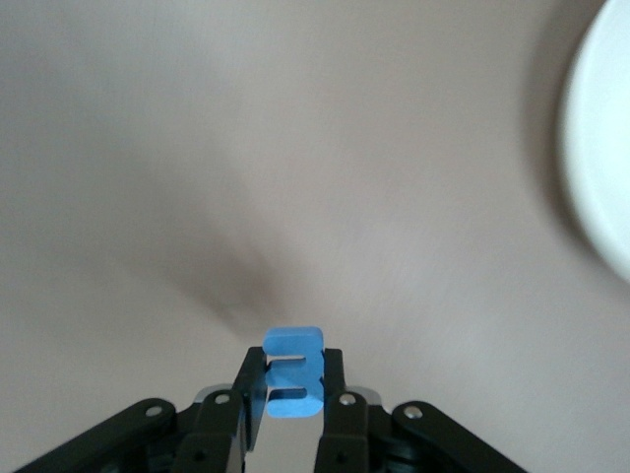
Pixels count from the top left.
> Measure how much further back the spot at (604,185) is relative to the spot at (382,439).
Around 0.102 m, I think.
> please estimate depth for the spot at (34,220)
Close to 0.184 m.
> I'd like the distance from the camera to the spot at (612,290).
Approximately 0.228 m.
